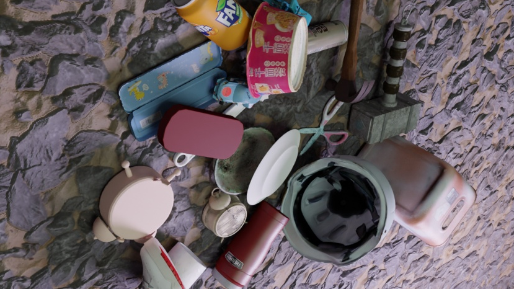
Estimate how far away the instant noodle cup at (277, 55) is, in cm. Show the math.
Edge pixels: (266, 2), (260, 97)
Real span across the line of sight ≈ 17.4 cm
Span in the image = √((266 − 260)² + (97 − 2)²) = 95 px
Focal length ≈ 570 px
Depth = focal length × real span ÷ span in the image = 570 × 17.4 ÷ 95 = 104.4 cm
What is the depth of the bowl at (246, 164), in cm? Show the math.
Edge pixels: (258, 126), (222, 191)
Real span across the line of sight ≈ 15.3 cm
Span in the image = √((258 − 222)² + (191 − 126)²) = 74 px
Depth = focal length × real span ÷ span in the image = 570 × 15.3 ÷ 74 = 117.9 cm
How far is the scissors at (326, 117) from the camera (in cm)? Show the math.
Edge pixels: (335, 96), (299, 154)
Real span across the line of sight ≈ 15.9 cm
Span in the image = √((335 − 299)² + (154 − 96)²) = 68 px
Depth = focal length × real span ÷ span in the image = 570 × 15.9 ÷ 68 = 133.3 cm
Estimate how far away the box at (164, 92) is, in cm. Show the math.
Edge pixels: (123, 109), (222, 57)
Real span across the line of sight ≈ 20.2 cm
Span in the image = √((222 − 123)² + (109 − 57)²) = 112 px
Depth = focal length × real span ÷ span in the image = 570 × 20.2 ÷ 112 = 102.8 cm
